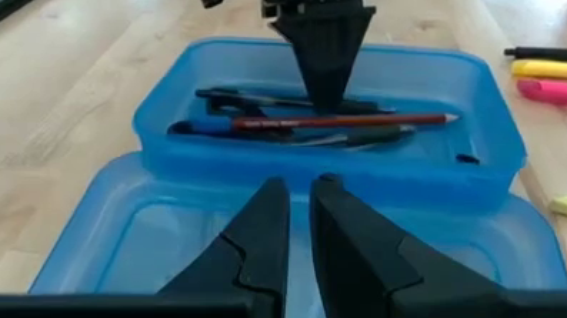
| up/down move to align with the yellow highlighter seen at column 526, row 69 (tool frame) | 4 centimeters down |
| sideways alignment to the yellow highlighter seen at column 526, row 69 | 21 centimeters to the right |
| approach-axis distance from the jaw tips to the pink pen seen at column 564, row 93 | 23 centimeters |
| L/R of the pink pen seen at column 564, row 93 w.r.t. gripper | right |
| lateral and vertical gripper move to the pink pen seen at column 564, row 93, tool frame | 22 centimeters to the right and 5 centimeters down |
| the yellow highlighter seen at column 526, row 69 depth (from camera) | 37 centimeters |
